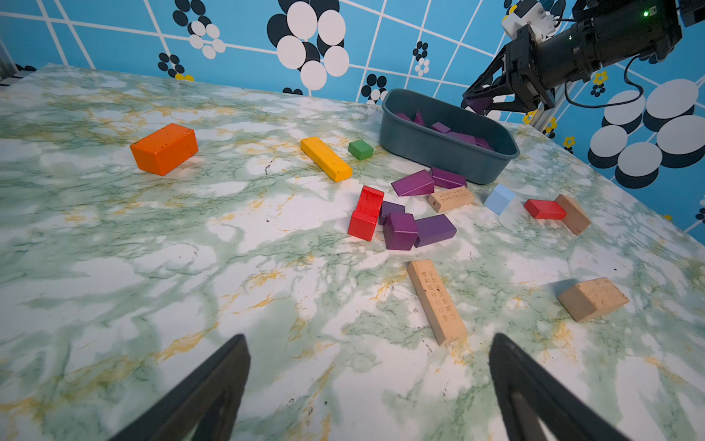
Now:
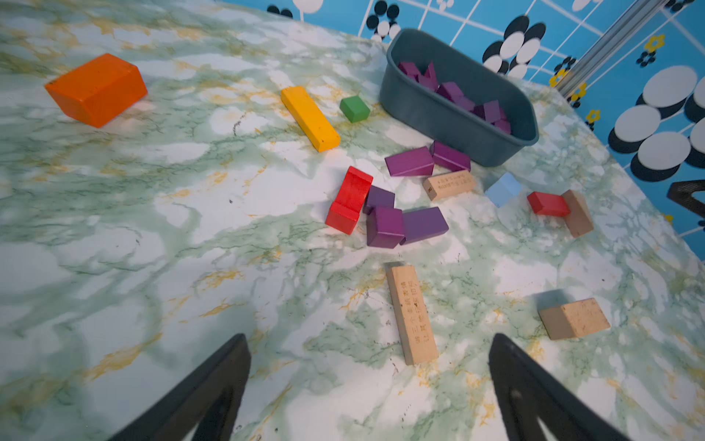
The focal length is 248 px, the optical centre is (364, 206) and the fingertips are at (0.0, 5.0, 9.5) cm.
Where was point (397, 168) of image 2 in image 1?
[403, 189]
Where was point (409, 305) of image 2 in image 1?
[433, 290]
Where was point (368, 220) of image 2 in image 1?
[385, 229]
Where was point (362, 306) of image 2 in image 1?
[390, 297]
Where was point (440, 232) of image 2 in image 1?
[450, 232]
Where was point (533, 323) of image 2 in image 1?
[554, 308]
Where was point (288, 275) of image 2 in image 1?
[321, 274]
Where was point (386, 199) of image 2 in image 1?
[398, 210]
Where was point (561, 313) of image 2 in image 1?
[578, 290]
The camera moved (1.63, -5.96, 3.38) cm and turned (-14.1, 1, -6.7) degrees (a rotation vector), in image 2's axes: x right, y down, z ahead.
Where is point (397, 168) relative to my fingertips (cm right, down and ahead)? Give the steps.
Match in image 1: (403, 189)
Lens distortion: small
Corrected for the turn = (403, 189) rotated by (14.1, -1, 6.7) degrees = (406, 130)
Parallax in y = 130 − 168 = -38 px
Pixels from centre = 130 − 206 = -76 px
Depth = (focal length × move down − pixels from centre × move ahead) ÷ parallax = (248 × (-5.96) − (-76) × 3.38) ÷ (-38) = (-1478.08 − (-256.88)) ÷ (-38) = -1221.2 ÷ (-38) = 32.1 cm
Right of the camera ≈ 4.3 cm
Down from the camera ≈ -4.6 cm
From the fingertips = (right, down, depth) − fingertips = (4.3, -4.6, 32.1) − (0.0, 5.0, 9.5) = (4.3, -9.6, 22.6) cm
Would the fingertips close on that exact spot? no
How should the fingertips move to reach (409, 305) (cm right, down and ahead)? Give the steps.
Match in image 1: (433, 290)
Lens distortion: small
Corrected for the turn = (433, 290) rotated by (14.1, -1, 6.7) degrees = (419, 233)
Parallax in y = 233 − 305 = -72 px
Pixels from centre = 233 − 206 = 27 px
Depth = (focal length × move down − pixels from centre × move ahead) ÷ parallax = (248 × (-5.96) − 27 × 3.38) ÷ (-72) = (-1478.08 − 91.26) ÷ (-72) = -1569.34 ÷ (-72) = 21.8 cm
Right of the camera ≈ 4.0 cm
Down from the camera ≈ 8.1 cm
From the fingertips = (right, down, depth) − fingertips = (4.0, 8.1, 21.8) − (0.0, 5.0, 9.5) = (4.0, 3.1, 12.3) cm
Would the fingertips close on that exact spot? no
